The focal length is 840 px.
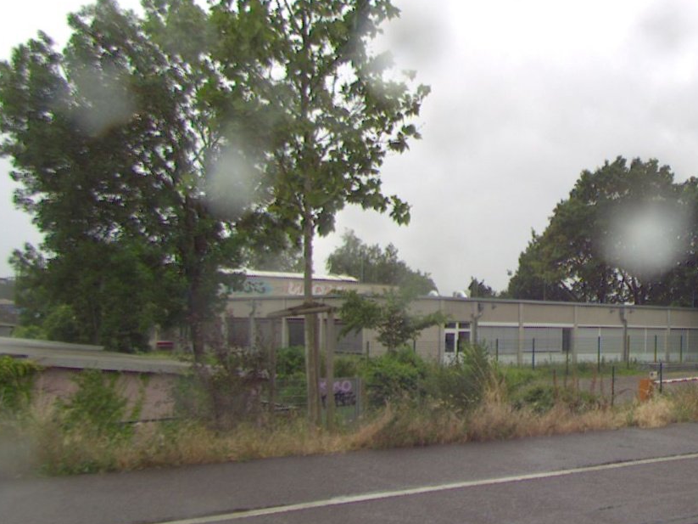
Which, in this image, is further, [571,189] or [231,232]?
[571,189]

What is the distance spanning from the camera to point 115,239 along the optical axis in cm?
3141

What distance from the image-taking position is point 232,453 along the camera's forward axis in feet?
28.6

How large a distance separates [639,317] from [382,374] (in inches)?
1457

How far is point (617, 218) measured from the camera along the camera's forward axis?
6979cm

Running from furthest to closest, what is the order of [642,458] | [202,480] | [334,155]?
[334,155], [642,458], [202,480]

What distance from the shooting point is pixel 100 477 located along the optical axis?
7.64m

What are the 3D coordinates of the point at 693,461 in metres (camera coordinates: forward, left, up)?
(8.56, -3.72, -2.07)

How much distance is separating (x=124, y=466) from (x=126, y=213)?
25619mm

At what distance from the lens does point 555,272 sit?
72016mm

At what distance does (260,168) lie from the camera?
34.7 ft

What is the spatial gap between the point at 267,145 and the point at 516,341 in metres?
42.2

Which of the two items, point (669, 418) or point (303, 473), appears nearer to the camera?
point (303, 473)

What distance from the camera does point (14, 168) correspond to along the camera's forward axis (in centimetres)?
3303

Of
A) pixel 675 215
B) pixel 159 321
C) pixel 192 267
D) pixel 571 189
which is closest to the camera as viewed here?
pixel 192 267

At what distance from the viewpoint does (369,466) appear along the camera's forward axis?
806 centimetres

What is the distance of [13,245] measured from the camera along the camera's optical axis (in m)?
33.4

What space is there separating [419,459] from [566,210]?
65.4 m

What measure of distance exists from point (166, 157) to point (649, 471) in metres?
33.8

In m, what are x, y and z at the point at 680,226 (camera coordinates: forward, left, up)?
(64.41, -26.43, 2.93)

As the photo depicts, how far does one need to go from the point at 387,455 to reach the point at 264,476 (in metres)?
1.66

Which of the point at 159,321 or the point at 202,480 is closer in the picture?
the point at 202,480

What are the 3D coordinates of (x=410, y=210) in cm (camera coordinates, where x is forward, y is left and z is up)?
(1102, -82, 64)
